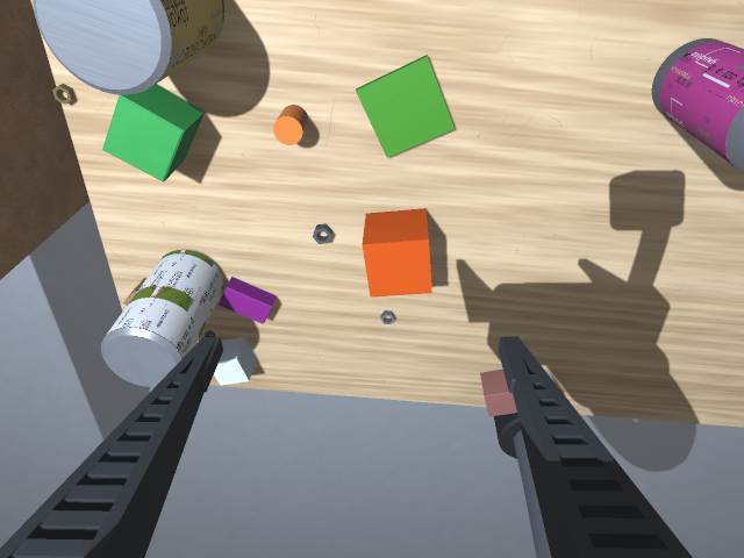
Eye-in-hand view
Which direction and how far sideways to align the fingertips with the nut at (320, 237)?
Close to 5.4 centimetres left.

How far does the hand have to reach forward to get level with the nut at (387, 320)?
The nut at (387, 320) is 29.8 centimetres ahead.

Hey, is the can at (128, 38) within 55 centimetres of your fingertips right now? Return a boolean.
True

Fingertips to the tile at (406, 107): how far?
Around 28.9 centimetres, I'd say.

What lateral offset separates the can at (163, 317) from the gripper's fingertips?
Roughly 17.1 centimetres left for the can at (163, 317).

